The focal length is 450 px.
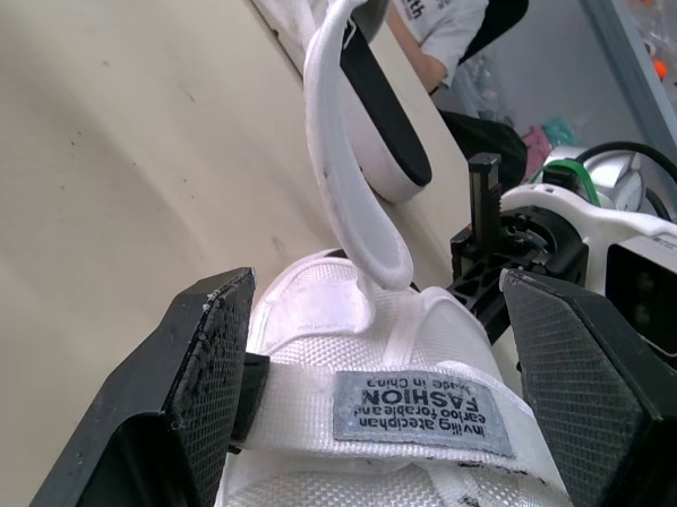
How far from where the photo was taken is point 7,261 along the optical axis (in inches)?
3.95

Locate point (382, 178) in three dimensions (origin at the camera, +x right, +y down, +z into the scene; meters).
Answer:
(0.028, -0.048, 0.283)

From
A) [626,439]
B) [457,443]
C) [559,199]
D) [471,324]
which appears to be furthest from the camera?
[559,199]

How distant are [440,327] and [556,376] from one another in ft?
0.21

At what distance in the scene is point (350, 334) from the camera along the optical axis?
12.2cm

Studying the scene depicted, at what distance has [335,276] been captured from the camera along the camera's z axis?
0.488 feet

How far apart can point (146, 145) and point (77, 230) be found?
0.144 feet

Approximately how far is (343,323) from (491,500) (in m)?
0.06

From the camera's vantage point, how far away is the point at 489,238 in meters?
0.22

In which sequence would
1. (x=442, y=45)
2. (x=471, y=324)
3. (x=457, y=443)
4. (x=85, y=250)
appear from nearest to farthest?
1. (x=457, y=443)
2. (x=85, y=250)
3. (x=471, y=324)
4. (x=442, y=45)

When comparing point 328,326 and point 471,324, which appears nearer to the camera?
point 328,326

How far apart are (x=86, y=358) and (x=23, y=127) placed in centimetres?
6.4

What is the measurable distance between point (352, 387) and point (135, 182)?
93mm

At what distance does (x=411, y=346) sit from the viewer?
0.13 metres

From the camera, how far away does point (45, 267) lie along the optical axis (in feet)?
0.35

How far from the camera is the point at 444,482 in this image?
0.293 feet

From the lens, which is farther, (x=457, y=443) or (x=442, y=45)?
(x=442, y=45)

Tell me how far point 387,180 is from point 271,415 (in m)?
0.21

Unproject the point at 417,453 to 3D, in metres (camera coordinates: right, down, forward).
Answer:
(0.016, 0.040, 0.090)

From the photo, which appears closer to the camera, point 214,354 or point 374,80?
point 214,354

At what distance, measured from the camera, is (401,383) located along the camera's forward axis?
0.10 meters

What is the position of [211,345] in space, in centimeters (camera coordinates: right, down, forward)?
(-2.0, 1.5, 7.1)

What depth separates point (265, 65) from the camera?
243 mm
